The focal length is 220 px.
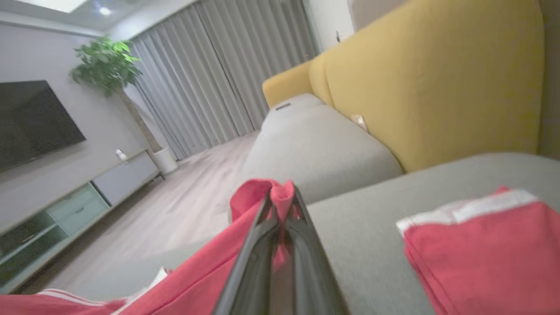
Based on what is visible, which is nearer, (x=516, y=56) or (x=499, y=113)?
(x=516, y=56)

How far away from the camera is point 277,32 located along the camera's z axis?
319.5cm

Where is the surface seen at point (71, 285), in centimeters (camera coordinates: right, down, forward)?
(-139.7, 73.5, 137.6)

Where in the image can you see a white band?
(471, 211)

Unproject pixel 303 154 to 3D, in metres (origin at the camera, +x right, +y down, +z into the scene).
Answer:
(0.080, -0.073, 0.753)

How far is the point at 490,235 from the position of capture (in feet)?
0.682

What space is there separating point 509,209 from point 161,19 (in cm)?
427.8

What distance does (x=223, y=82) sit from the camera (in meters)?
3.508

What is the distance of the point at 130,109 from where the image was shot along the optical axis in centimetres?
302.5

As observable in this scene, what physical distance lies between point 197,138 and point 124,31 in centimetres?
192.4

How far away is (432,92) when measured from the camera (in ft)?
1.526

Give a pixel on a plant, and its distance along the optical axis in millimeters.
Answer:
(104, 66), 2672 millimeters

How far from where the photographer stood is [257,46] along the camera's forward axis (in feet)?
10.754

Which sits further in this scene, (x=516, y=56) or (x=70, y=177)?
(x=70, y=177)

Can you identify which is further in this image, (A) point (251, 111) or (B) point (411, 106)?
(A) point (251, 111)

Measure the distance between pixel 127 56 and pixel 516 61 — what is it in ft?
12.579

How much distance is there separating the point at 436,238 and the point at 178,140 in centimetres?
429.7

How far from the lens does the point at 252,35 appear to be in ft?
10.571

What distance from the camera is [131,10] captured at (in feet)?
10.171
